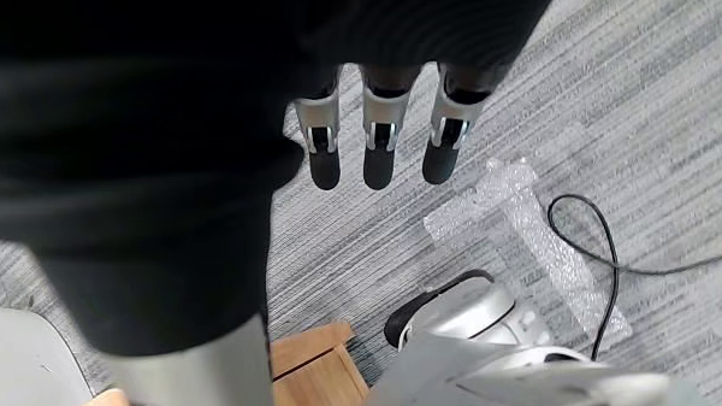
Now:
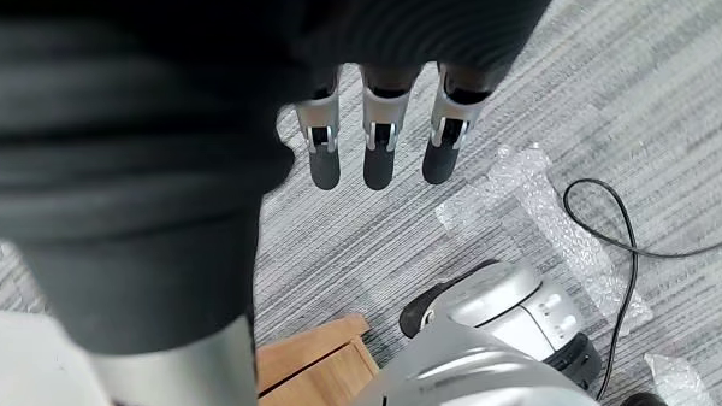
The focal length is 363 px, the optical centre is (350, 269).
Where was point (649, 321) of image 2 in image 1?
[628, 337]
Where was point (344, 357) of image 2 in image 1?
[325, 364]
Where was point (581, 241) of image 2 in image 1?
[565, 256]
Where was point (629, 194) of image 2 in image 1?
[613, 211]
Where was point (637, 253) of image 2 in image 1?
[618, 270]
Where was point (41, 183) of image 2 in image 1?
on the gripper
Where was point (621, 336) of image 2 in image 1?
[601, 351]
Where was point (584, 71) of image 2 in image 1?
[572, 89]
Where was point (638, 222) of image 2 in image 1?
[620, 239]
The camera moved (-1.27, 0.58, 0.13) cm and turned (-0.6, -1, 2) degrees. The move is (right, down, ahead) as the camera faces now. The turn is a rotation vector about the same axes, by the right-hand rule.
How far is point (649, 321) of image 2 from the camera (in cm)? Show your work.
Match in image 1: (628, 337)
Lens distortion: small
With the camera's turn undone = (628, 337) rotated by (0.6, 1, -2) degrees = (640, 324)
Shift in x = 640 − 649 = -9 px, too small to triangulate
Depth ≈ 57.5 cm
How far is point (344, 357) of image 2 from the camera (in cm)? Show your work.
Match in image 1: (325, 364)
Lens distortion: small
With the camera's turn undone = (325, 364) rotated by (0.6, 1, -2) degrees = (335, 361)
Shift in x = 335 − 344 = -9 px, too small to triangulate
Depth ≈ 50.7 cm
